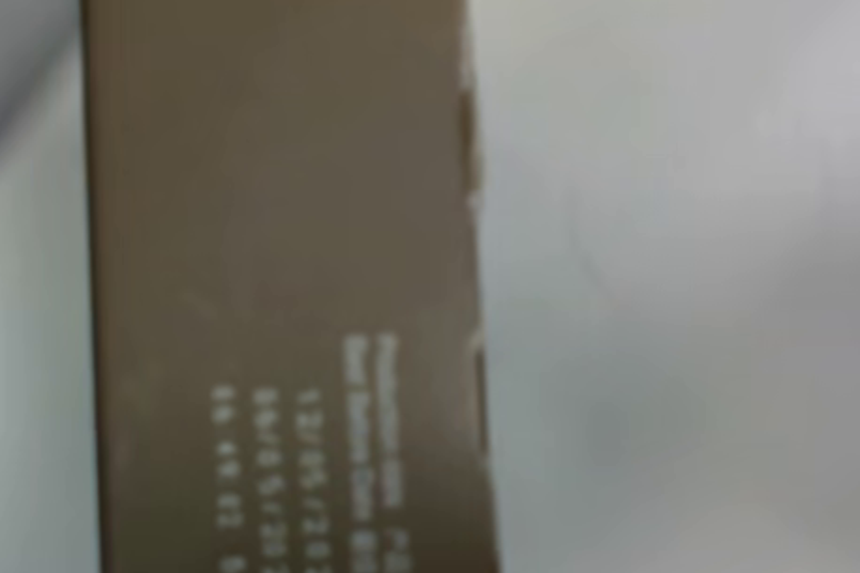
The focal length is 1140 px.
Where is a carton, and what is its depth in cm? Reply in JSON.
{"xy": [290, 325], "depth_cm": 9.2}
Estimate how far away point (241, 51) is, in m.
0.093
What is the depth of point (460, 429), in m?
0.091
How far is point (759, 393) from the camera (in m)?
0.167
